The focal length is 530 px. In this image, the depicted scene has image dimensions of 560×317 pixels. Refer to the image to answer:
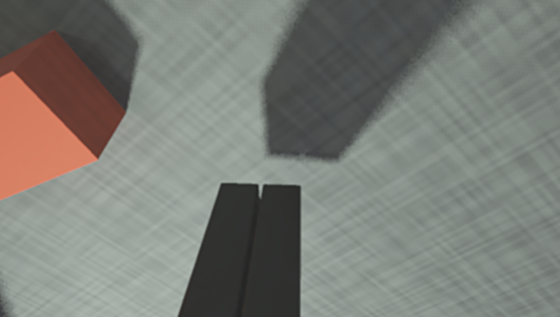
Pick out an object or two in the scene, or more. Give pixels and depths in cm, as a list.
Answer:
- block (14, 125): 11.3 cm

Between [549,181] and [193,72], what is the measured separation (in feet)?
0.298

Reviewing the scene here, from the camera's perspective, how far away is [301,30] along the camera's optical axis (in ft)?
0.362

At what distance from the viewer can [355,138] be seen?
127 mm

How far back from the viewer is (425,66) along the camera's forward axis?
0.112 meters

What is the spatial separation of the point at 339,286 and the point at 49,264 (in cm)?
9.2

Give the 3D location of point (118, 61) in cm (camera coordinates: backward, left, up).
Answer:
(-12.1, 3.6, 2.2)

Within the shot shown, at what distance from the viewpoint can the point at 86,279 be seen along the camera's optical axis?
0.580 feet

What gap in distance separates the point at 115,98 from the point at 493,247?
0.108 meters

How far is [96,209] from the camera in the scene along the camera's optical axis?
154 mm

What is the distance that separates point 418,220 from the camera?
14.2cm

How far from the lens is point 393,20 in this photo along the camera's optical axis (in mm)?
106

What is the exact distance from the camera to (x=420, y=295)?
163 millimetres

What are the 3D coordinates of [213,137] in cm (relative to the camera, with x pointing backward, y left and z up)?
(-13.2, 1.6, 0.5)
